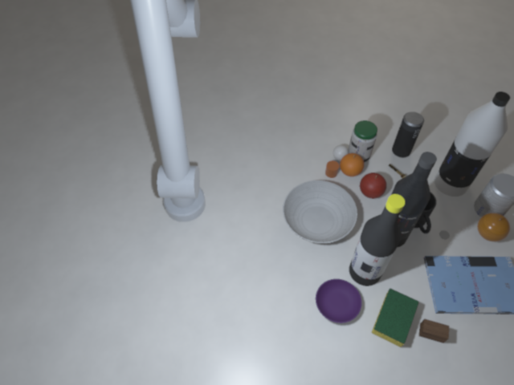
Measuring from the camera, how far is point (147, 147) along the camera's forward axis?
4.136 ft

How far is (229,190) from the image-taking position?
3.843 ft

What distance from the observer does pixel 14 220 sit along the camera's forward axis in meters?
1.129

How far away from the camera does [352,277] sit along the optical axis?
101.7cm

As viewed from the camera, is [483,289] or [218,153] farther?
[218,153]

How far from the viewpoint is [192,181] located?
1019 millimetres

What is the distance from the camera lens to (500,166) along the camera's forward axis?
3.939ft

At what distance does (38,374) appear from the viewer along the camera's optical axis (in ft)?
3.000

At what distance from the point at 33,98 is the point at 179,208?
2.223 feet

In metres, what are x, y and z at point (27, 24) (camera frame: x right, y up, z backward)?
(-0.842, 0.618, -1.608)

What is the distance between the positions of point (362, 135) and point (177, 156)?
479 mm

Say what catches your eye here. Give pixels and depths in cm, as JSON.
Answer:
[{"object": "can", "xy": [496, 196], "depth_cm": 102.9}, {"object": "sponge", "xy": [395, 318], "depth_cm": 93.6}]

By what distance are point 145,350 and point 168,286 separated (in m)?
0.147

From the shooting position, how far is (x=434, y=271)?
101.7 centimetres

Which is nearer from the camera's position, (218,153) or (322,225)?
(322,225)

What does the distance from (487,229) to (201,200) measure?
0.694m

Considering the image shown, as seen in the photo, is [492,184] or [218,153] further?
[218,153]

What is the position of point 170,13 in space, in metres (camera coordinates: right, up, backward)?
(-0.172, 0.358, -0.873)
